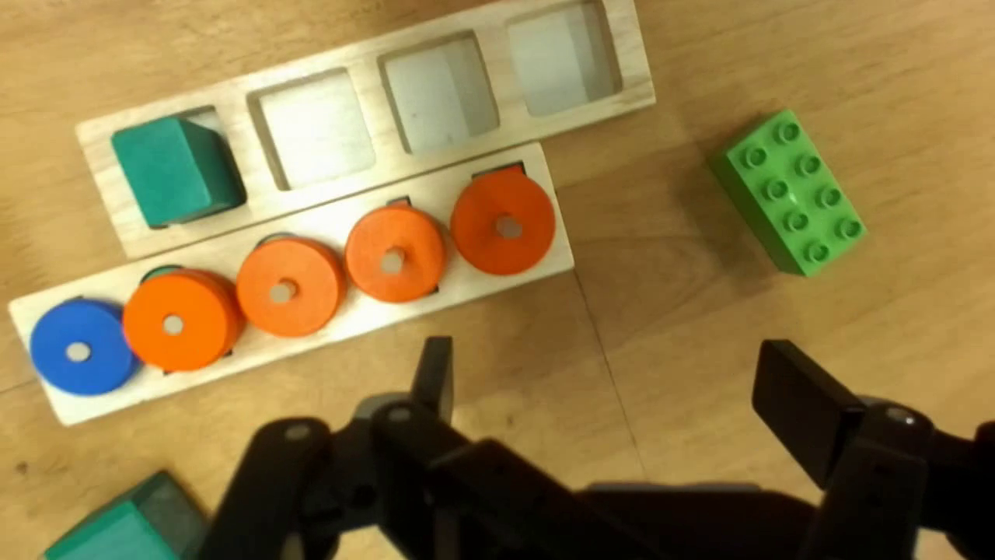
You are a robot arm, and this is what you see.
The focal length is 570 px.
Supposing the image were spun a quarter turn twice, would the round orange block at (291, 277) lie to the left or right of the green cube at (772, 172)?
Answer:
right
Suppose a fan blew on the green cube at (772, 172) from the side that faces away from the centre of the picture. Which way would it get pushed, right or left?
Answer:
left
